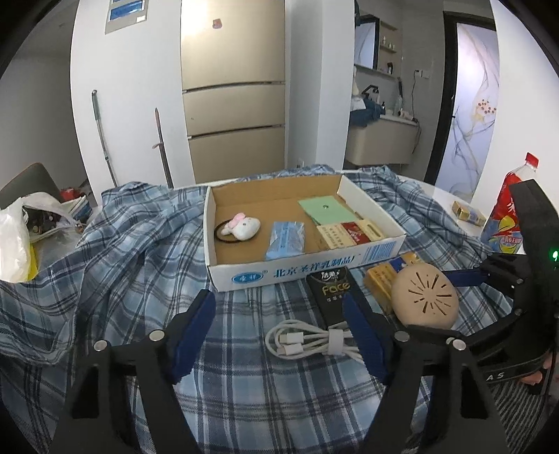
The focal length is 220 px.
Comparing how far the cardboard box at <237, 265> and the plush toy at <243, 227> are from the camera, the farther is the plush toy.
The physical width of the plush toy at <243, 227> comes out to 1.6 inches.
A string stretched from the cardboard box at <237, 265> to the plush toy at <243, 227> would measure 3.2 inches.
